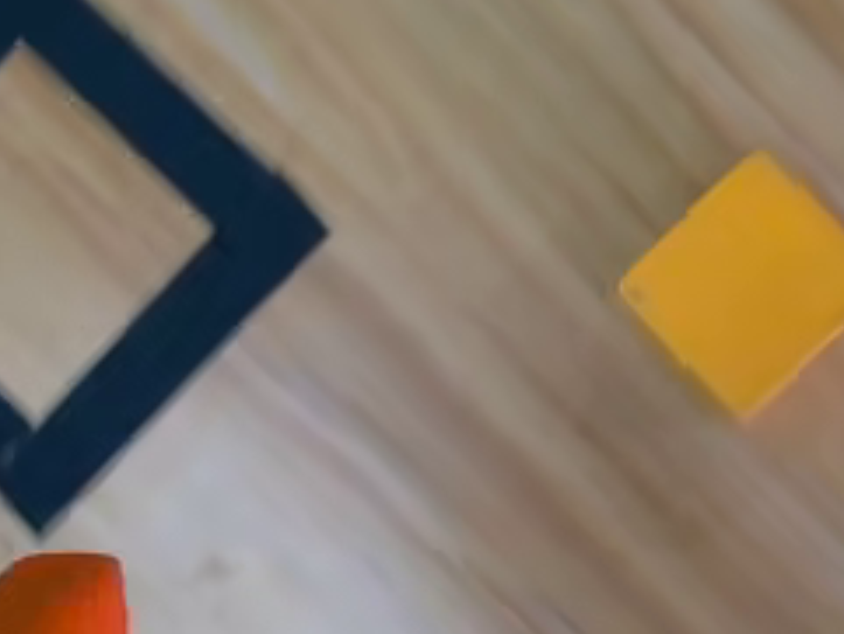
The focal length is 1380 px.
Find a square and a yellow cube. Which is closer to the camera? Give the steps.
Square: at (15, 1), depth ≈ 31.5 cm
Yellow cube: at (754, 281), depth ≈ 27.4 cm
Compare the depths: 27.4 < 31.5
Answer: yellow cube
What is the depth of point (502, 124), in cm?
31.2
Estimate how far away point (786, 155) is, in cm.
30.9
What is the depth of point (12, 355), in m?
0.33
